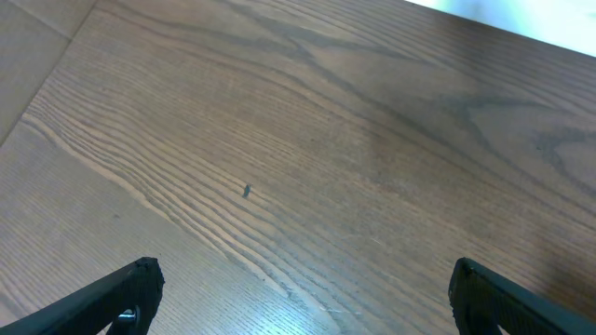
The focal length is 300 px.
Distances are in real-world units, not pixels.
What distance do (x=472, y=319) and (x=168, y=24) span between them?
1.544 feet

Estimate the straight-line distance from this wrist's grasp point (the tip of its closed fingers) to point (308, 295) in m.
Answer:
0.226

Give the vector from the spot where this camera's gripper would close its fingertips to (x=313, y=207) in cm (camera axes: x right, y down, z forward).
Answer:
(1.5, 0.7, 22.5)

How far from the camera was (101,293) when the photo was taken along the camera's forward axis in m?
0.069

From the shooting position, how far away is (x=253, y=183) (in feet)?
1.112

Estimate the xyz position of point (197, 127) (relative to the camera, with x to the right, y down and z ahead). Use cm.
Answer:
(-12.5, -5.0, 37.0)

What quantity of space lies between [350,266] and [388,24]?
0.900 ft

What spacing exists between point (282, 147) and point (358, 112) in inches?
3.67

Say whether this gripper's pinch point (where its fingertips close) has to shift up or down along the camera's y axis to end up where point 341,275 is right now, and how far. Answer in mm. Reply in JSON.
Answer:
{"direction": "down", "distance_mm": 73}

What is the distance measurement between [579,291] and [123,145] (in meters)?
0.503

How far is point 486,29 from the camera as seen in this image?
32.5cm

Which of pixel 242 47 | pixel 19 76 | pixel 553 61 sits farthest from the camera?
pixel 19 76

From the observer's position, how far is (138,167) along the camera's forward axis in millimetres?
373

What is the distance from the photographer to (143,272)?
8.6 cm

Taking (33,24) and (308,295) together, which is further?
(33,24)

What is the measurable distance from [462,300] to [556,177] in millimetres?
276

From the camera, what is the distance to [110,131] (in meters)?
0.394

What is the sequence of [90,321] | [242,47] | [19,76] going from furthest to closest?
[19,76]
[242,47]
[90,321]

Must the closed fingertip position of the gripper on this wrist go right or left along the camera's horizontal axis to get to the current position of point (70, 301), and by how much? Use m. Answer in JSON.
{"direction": "left", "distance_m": 0.049}

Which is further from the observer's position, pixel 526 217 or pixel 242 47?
pixel 242 47

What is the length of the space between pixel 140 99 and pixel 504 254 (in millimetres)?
450

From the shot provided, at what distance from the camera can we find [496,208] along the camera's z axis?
286mm

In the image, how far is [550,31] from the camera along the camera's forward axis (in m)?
0.300

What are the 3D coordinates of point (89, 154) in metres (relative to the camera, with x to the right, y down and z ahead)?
(-0.276, -0.019, 0.392)

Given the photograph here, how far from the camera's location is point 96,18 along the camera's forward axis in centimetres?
44.5

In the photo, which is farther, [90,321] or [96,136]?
[96,136]

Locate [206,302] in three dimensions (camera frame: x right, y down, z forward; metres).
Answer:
(-0.100, 0.143, 0.319)
